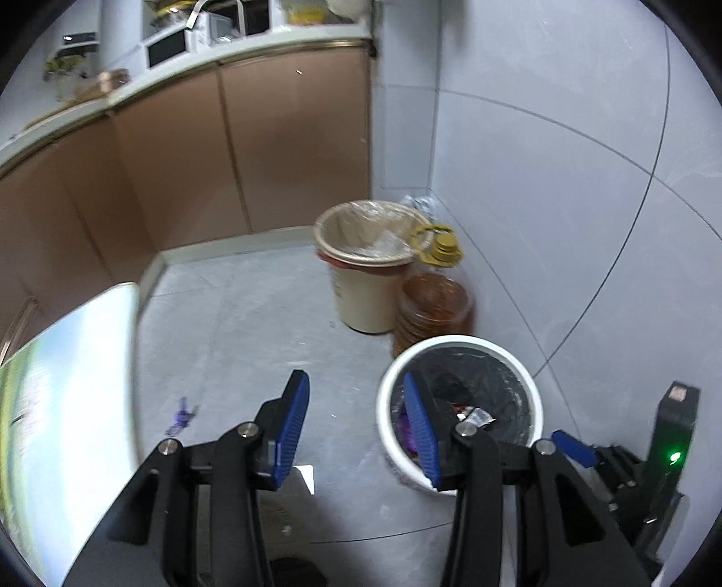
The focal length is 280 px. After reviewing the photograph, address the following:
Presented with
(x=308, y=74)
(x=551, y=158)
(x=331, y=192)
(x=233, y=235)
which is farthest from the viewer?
(x=233, y=235)

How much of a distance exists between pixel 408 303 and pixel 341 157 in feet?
1.899

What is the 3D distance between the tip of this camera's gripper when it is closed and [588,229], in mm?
318

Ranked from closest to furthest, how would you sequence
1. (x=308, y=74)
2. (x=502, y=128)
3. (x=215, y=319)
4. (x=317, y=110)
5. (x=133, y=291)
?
(x=133, y=291)
(x=502, y=128)
(x=308, y=74)
(x=317, y=110)
(x=215, y=319)

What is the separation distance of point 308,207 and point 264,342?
50.4cm

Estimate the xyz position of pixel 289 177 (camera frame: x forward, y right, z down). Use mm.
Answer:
(846, -231, -426)

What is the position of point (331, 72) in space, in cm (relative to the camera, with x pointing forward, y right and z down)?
(60.1, -7.6, -68.3)

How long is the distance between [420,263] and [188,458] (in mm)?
532

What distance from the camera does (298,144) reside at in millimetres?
767

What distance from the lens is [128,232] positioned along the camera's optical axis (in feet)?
2.433

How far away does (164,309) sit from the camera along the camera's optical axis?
0.842m

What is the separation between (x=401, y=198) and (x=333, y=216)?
231mm

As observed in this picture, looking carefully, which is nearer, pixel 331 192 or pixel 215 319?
pixel 215 319

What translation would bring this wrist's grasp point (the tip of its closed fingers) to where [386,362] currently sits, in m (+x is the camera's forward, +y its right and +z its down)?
(0.572, 0.075, 0.116)

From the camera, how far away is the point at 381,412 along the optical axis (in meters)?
0.343

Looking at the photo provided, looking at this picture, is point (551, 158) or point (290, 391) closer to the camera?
point (290, 391)

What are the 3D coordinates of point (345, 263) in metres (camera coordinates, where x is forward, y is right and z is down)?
(0.567, -0.024, -0.083)

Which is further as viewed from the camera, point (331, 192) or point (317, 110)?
point (331, 192)

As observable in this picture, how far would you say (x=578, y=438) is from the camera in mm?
253

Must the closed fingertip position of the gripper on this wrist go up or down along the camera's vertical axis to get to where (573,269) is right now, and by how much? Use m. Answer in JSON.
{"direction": "up", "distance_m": 0.079}

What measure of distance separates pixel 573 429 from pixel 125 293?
581 mm

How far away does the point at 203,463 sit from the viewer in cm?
6.4

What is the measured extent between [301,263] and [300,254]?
0.052 meters

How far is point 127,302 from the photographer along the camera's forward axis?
213 mm

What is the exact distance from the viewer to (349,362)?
705 millimetres

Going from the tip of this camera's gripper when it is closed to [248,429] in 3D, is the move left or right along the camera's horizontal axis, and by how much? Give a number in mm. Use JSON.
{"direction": "left", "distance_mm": 33}

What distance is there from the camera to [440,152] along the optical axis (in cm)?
62.4
